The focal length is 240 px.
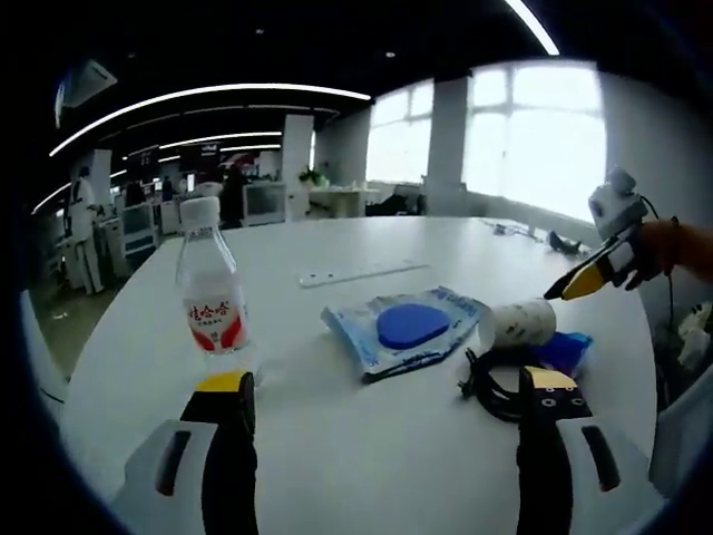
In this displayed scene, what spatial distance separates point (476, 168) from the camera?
2.529 meters

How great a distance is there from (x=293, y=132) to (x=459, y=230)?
17.970 feet

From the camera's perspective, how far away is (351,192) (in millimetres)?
3502

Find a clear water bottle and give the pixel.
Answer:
[210, 279]

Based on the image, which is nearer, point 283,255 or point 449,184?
point 283,255

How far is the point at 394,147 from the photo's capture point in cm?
369.8

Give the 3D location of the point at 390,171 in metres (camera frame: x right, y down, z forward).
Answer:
(0.200, -1.796, 3.900)

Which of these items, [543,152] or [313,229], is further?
[543,152]

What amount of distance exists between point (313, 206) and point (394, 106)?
2743 mm

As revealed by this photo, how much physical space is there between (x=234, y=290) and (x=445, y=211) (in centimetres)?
151.8

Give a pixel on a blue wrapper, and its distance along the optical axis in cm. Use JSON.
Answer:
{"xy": [563, 350], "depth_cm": 22.3}

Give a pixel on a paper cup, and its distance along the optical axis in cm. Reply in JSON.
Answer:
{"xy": [517, 323], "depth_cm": 22.3}

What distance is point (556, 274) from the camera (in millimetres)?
577

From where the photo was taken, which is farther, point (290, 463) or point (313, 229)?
point (313, 229)

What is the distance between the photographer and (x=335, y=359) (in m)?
0.249

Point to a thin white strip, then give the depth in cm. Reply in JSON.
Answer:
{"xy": [362, 271], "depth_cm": 48.7}

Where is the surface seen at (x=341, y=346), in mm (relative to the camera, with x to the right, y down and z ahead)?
(-45, 87, 271)

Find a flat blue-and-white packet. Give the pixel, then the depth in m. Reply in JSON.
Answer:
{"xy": [403, 328], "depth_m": 0.293}

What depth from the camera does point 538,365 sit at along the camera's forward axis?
0.225 m

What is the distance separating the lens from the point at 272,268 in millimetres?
472

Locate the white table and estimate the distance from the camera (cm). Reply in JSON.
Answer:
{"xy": [368, 468], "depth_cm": 13.3}

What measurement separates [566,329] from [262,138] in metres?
6.639

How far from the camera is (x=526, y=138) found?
1.866 metres
